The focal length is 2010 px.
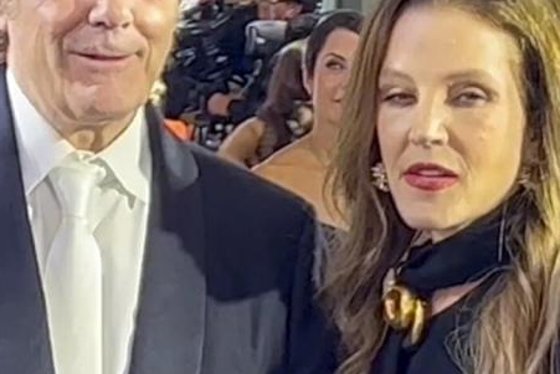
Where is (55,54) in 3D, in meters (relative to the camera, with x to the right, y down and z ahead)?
(-0.20, -0.12, 1.82)

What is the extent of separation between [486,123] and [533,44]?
0.31 ft

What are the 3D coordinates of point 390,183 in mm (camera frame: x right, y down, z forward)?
(105, -4, 1911)

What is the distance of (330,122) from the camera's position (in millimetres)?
4236

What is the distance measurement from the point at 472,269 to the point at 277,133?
11.8 feet

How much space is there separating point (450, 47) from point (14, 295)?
46 cm

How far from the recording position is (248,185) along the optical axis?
196 centimetres

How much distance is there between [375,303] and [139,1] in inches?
14.4

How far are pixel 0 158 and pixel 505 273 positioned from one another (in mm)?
479

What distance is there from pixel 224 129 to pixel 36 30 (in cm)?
649

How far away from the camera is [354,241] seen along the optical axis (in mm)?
1970

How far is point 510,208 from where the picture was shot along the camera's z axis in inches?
74.0

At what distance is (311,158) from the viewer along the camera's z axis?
4181mm

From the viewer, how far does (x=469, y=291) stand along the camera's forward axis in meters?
1.88

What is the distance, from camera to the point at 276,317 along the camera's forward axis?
1916mm

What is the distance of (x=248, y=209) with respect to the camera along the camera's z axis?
76.4 inches

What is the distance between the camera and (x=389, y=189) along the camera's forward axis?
194 centimetres

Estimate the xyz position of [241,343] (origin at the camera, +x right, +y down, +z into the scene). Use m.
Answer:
(-0.04, 0.15, 1.89)
